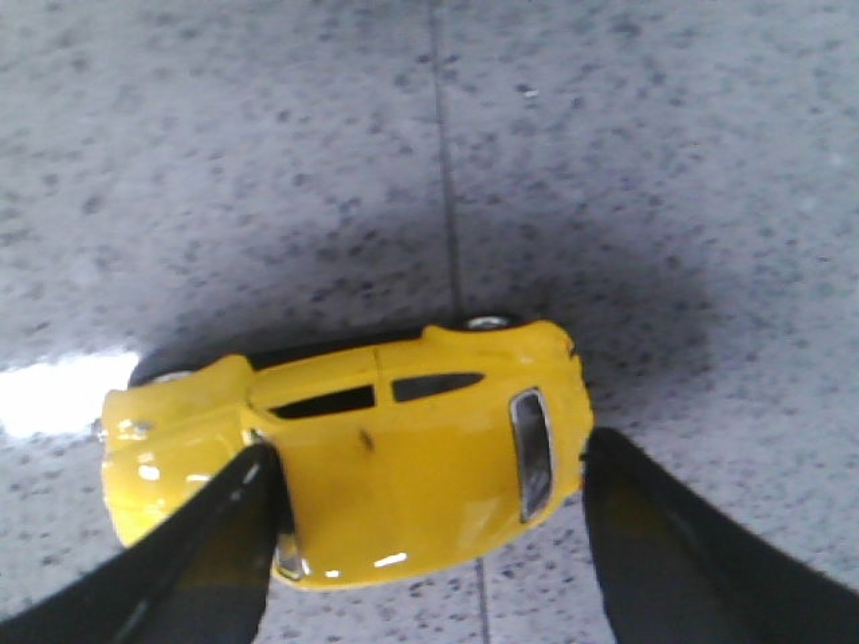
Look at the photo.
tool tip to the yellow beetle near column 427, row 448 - 0.4 inches
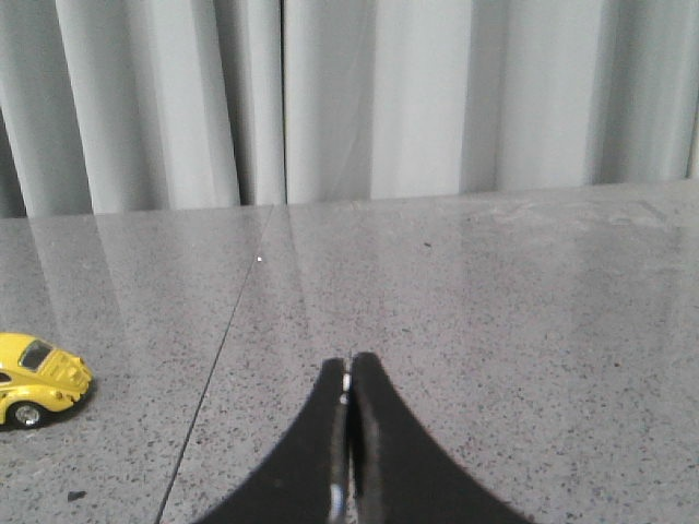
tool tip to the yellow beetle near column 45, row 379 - 9.3 inches
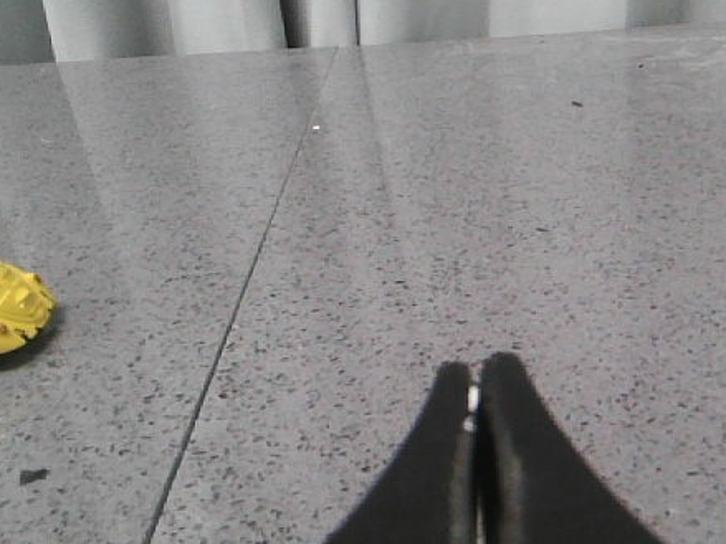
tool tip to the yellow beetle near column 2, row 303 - 9.1 inches
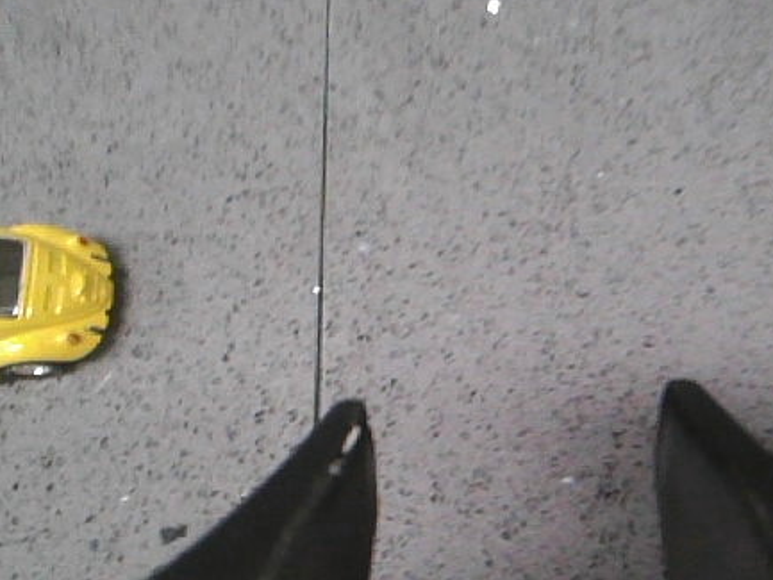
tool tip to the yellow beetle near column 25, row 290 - 8.0 inches
